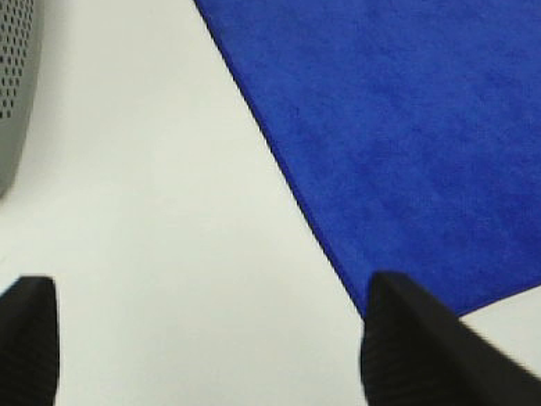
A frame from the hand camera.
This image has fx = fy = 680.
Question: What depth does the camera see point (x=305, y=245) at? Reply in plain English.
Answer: 42.8 cm.

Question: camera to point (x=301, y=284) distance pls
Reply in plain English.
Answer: I'd estimate 41.3 cm.

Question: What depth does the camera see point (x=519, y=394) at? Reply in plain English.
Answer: 8.5 cm.

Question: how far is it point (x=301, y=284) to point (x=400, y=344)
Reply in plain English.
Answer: I get 30.8 cm.

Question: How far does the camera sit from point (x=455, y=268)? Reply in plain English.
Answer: About 41.7 cm.

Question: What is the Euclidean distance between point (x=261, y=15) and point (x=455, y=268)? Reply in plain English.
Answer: 26.3 cm

